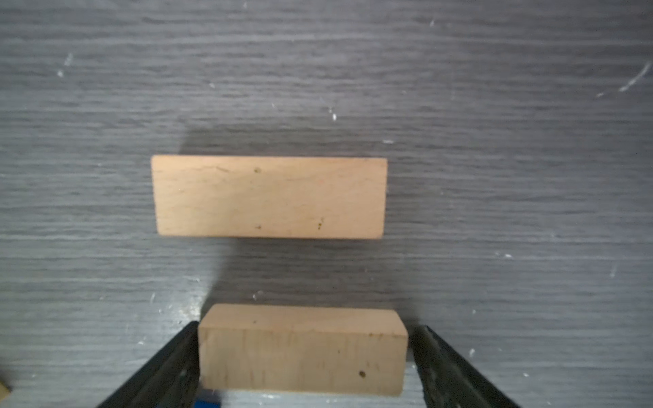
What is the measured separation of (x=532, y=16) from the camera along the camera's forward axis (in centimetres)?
7.4

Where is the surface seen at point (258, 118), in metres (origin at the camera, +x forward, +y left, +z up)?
(0.082, 0.021, 0.029)

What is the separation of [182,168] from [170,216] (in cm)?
1.5

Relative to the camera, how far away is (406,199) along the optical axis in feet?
0.279

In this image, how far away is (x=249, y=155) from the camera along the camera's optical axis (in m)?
0.084

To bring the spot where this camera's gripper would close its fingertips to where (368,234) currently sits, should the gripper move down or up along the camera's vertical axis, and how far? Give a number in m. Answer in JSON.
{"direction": "up", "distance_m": 0.041}

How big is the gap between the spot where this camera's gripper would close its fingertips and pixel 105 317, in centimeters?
8.9

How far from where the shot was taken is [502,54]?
7.6 cm

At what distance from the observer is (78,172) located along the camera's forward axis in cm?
8.7

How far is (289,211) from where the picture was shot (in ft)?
0.238

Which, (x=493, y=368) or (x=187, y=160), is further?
(x=493, y=368)

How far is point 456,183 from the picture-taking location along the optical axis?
0.274 feet

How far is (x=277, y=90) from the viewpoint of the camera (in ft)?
0.263

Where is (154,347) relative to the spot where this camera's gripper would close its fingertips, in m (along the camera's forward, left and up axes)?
(0.004, 0.068, -0.007)

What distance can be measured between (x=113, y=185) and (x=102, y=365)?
7.7 cm

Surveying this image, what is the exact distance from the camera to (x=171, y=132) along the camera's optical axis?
8.3 centimetres

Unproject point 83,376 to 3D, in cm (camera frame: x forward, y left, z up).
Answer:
(10.2, 10.4, -7.3)

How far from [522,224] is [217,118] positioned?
0.119 metres

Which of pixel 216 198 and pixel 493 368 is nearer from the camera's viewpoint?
pixel 216 198

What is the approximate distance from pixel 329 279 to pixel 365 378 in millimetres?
33

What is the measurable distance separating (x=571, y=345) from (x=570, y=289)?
0.023m

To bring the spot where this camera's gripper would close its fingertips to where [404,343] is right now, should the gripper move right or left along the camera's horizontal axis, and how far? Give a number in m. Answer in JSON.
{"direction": "right", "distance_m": 0.031}

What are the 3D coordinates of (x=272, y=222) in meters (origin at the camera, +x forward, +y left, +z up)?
(0.073, 0.014, -0.005)

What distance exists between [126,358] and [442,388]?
0.416 feet

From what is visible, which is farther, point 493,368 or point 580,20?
point 493,368
